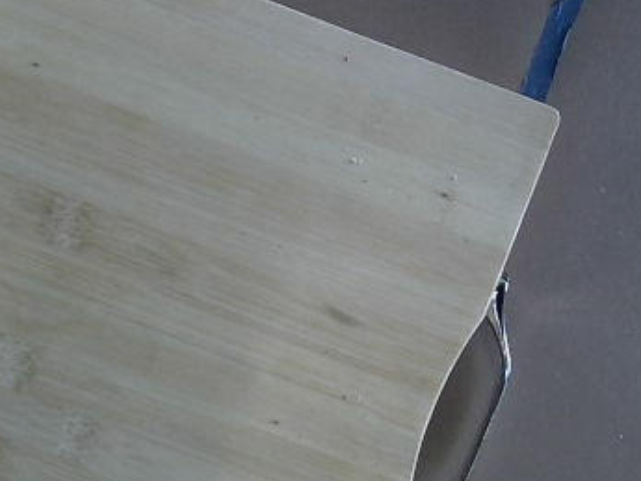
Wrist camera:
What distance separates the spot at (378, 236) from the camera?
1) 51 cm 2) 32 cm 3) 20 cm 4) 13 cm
2)
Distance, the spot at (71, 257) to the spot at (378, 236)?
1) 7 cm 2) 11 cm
2)
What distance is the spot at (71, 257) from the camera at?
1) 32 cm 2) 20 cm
1)
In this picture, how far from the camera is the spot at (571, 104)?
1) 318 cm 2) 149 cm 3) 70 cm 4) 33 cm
4)
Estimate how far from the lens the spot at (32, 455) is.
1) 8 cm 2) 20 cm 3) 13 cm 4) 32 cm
4)
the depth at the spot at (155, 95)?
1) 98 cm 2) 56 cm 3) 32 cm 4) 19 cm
3)
